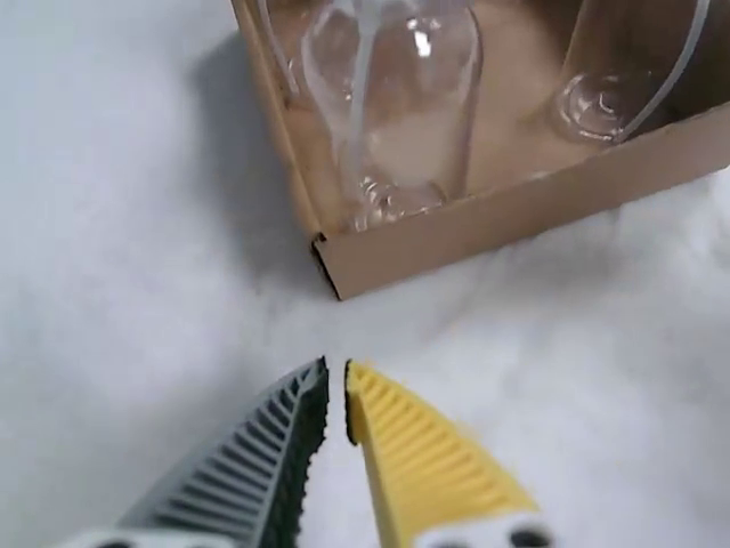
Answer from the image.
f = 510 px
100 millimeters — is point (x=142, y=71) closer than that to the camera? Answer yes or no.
no
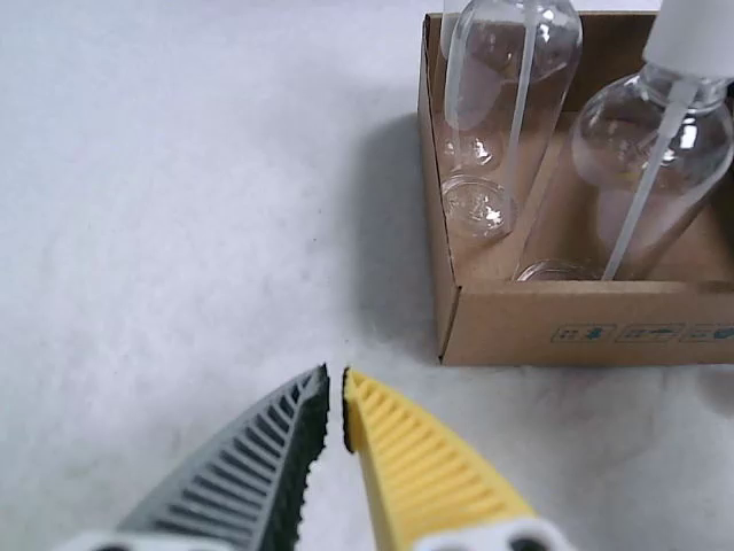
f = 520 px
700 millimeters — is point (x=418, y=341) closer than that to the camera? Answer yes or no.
yes
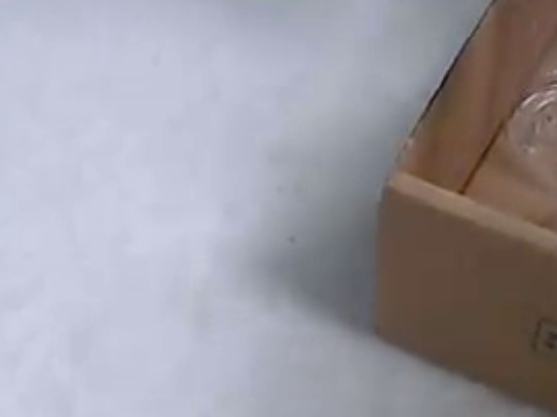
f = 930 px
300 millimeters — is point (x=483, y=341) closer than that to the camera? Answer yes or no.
yes
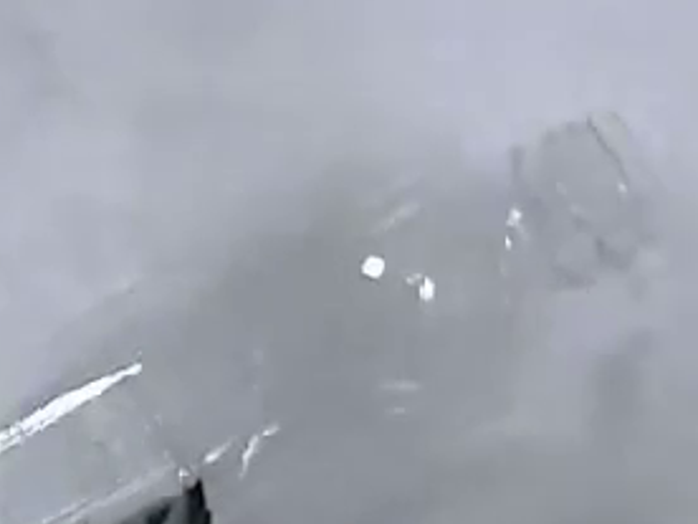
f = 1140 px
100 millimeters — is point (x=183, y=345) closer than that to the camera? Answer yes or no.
no
